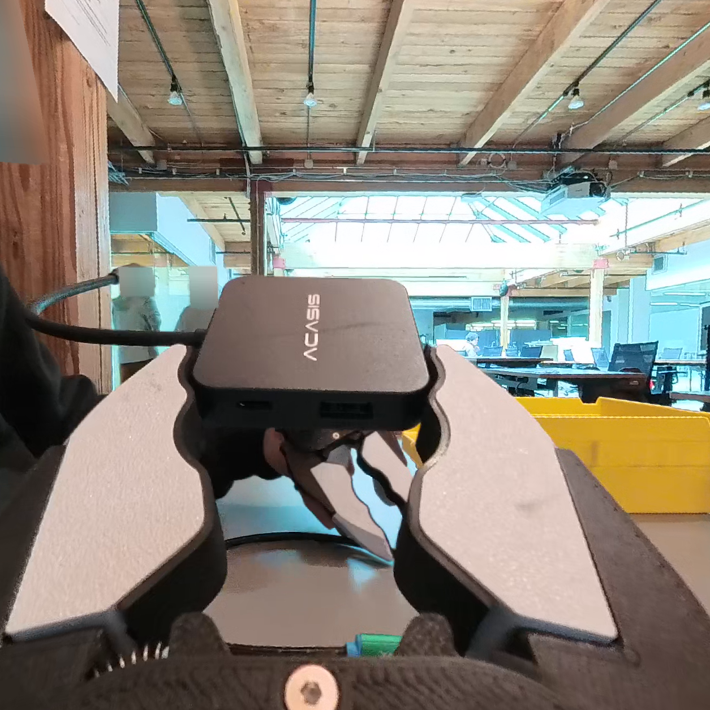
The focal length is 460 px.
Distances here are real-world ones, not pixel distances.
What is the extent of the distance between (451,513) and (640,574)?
27mm

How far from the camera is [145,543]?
0.066m

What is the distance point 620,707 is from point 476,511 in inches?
1.16

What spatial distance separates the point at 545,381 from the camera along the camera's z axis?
367.5 cm

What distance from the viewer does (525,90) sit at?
164.82 inches

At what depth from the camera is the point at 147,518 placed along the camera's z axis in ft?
0.230

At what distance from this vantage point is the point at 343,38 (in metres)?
3.805

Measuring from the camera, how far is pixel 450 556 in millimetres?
69

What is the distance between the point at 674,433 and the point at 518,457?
489 millimetres

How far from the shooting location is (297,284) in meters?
0.147

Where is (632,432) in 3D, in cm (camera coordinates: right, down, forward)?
(27.2, 8.1, 48.1)

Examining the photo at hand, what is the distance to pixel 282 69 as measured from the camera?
4146mm

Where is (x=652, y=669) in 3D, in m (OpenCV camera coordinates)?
(0.036, 0.039, 0.058)

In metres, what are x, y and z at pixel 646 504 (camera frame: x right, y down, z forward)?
(0.296, 0.157, 0.494)

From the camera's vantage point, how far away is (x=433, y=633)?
0.058m
